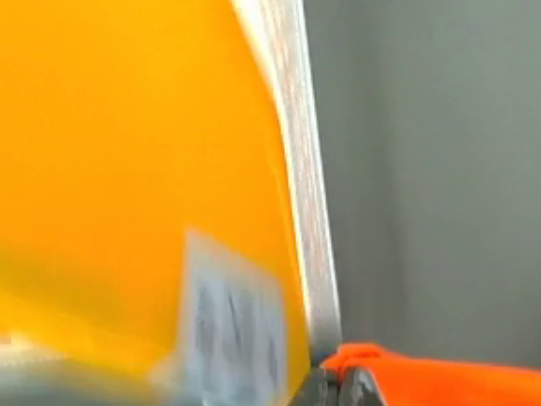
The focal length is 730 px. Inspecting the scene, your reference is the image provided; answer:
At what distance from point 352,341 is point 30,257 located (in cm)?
25.5

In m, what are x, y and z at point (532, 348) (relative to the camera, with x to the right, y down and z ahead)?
(0.156, 0.086, 0.417)

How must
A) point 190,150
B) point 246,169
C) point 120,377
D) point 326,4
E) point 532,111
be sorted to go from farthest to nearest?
point 326,4
point 532,111
point 246,169
point 190,150
point 120,377

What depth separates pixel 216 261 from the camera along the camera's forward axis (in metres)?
0.305

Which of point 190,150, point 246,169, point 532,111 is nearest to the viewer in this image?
point 190,150

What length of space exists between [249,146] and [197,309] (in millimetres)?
91

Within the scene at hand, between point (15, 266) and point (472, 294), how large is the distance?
28.7 centimetres

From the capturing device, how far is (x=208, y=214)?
309 mm

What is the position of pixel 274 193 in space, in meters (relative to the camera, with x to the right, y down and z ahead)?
(0.002, -0.004, 0.361)

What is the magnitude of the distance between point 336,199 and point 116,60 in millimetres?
214

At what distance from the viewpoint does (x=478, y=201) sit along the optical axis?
0.444m

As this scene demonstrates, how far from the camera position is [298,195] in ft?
1.306

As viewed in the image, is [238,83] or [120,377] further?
[238,83]

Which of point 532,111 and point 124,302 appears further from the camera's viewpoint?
point 532,111

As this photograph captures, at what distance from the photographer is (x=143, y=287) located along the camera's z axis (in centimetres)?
26.8

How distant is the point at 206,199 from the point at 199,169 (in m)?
0.013

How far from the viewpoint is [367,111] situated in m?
0.475

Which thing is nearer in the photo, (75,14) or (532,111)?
(75,14)

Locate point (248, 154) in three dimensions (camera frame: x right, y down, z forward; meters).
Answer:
(-0.010, -0.022, 0.344)

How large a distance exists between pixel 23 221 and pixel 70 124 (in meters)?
0.041

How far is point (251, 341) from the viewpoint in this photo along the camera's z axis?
31.4cm

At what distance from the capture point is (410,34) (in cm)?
47.8

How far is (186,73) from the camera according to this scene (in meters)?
0.314
